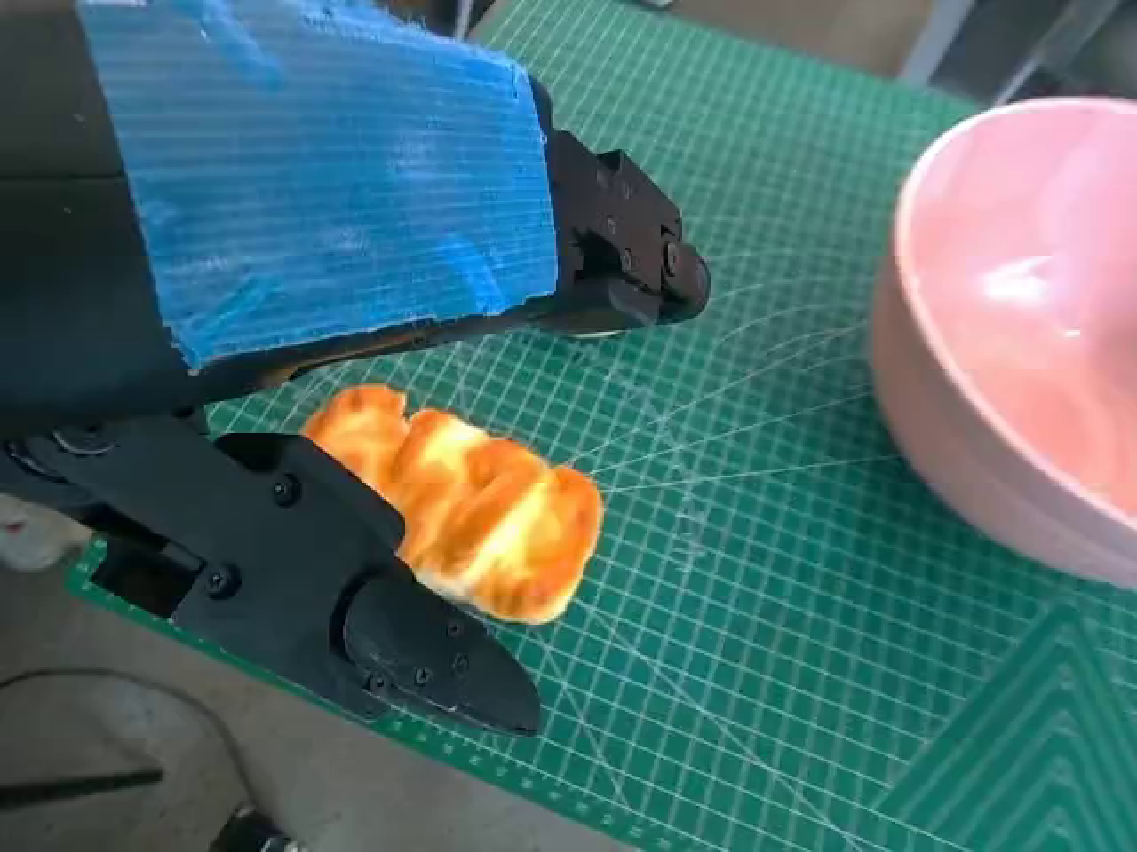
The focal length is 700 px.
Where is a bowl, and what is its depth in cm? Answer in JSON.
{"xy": [1004, 300], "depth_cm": 31.4}
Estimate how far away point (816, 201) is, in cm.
37.0
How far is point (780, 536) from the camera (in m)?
0.279
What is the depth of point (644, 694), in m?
0.247
